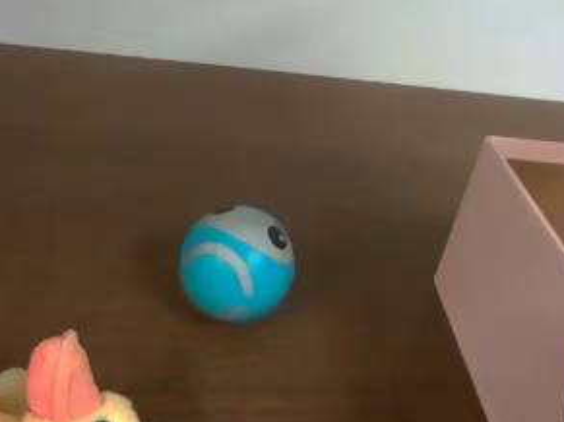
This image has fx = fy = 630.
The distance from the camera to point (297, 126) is 524 mm.
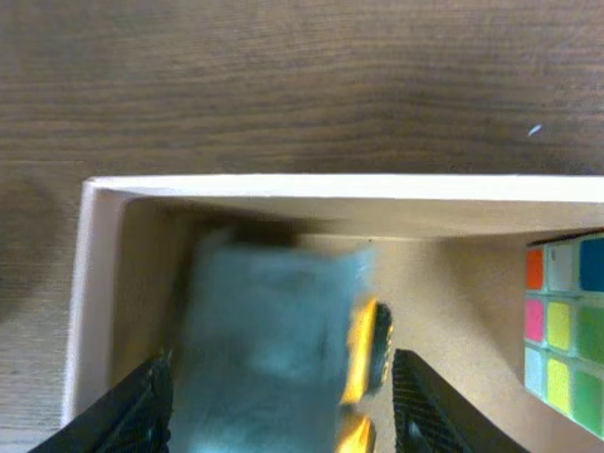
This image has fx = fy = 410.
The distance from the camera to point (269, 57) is 197 mm.
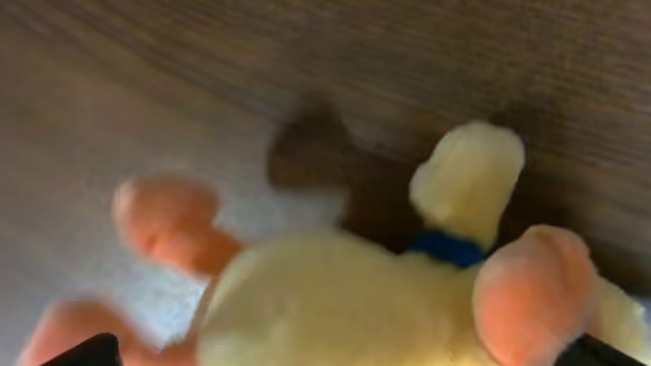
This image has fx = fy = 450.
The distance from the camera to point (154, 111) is 187 mm.
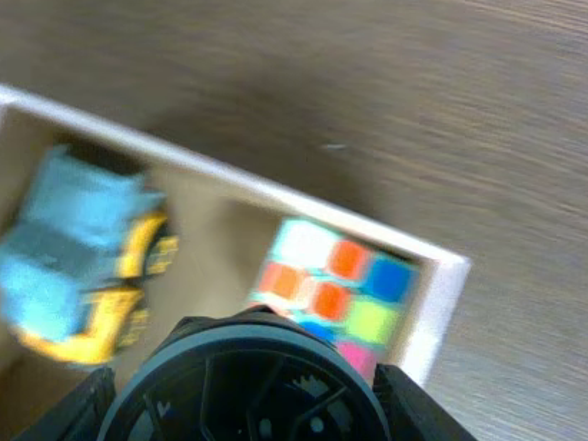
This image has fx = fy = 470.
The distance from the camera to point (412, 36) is 268 mm.
